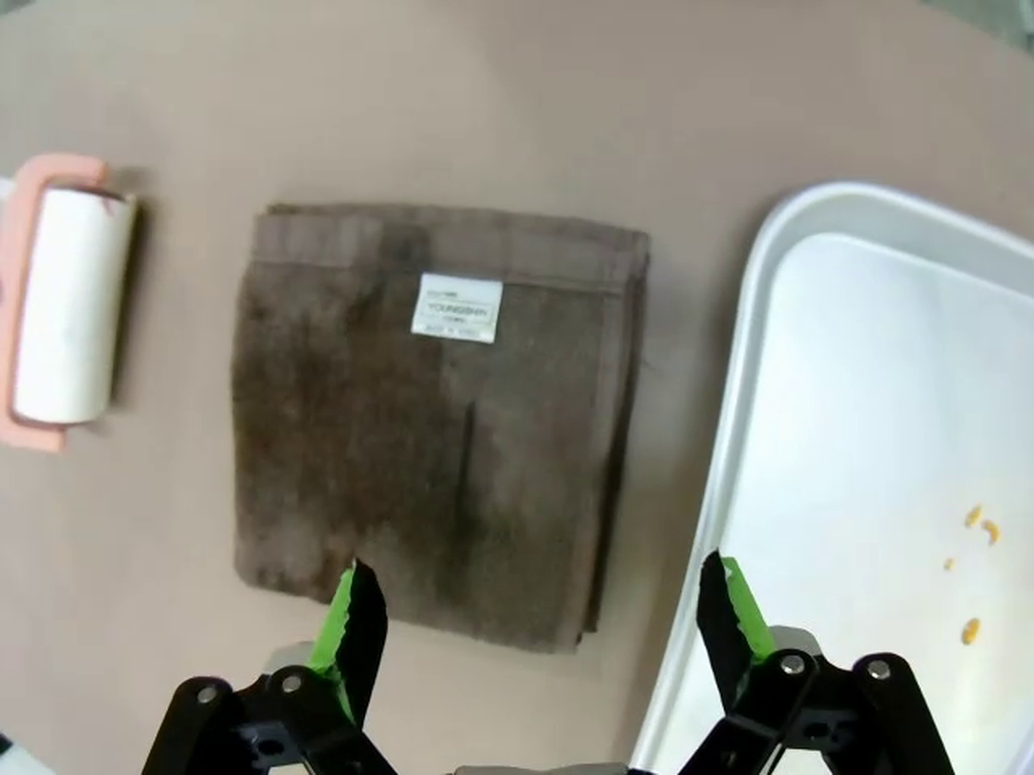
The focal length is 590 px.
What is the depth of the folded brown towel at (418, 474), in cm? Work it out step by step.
Actual span ≈ 16.8 cm
Edges: (398, 619), (456, 209)
Span in pixels = sqrt((456 - 398)^2 + (619 - 209)^2) = 414 px
Depth = focal length * actual span / span in pixels = 590 * 16.8 / 414 = 23.9 cm
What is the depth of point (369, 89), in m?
0.227
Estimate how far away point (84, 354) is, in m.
0.221
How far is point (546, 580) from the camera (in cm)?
22.0
